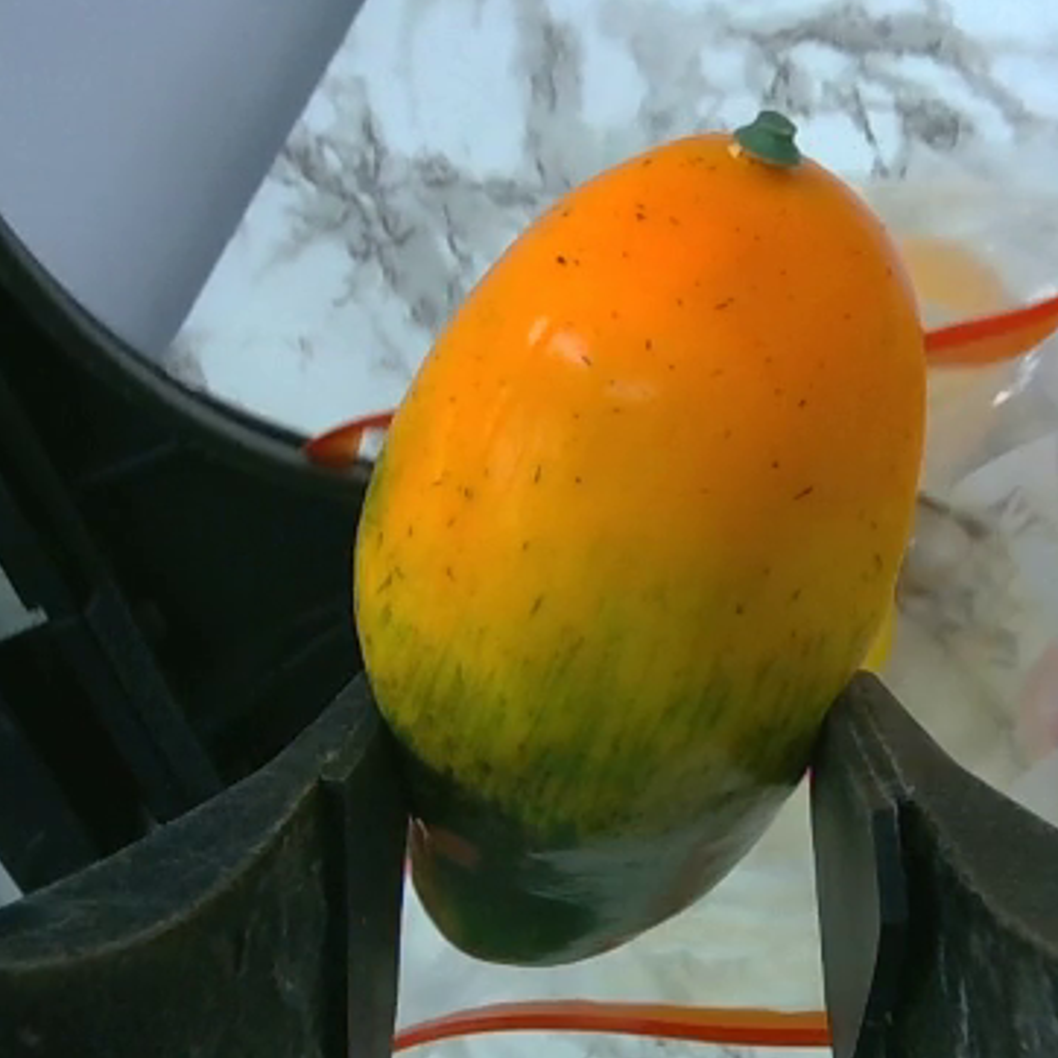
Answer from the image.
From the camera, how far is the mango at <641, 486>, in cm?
That's 10.4 centimetres.
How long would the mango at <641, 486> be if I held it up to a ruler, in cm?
Estimated 8.9 centimetres.
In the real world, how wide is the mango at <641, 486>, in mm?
Looks like 56 millimetres.
